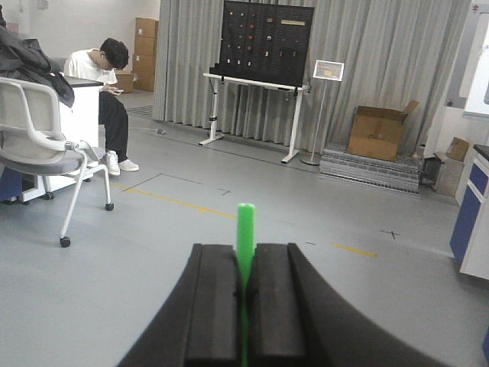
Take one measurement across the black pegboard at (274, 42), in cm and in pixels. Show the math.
Actual span ≈ 96.1 cm
Endpoints: (221, 34), (307, 47)
Apparent span = sqrt((307 - 221)^2 + (47 - 34)^2) = 87 px
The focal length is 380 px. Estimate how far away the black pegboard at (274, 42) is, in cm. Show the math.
Distance from the camera = focal length * actual span / apparent span = 380 * 96.1 / 87 = 419.7 cm
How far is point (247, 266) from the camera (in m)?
0.110
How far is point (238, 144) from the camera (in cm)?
474.7
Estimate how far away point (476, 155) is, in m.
2.268
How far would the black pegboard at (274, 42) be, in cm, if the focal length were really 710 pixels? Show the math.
Distance from the camera = focal length * actual span / apparent span = 710 * 96.1 / 87 = 784.3 cm
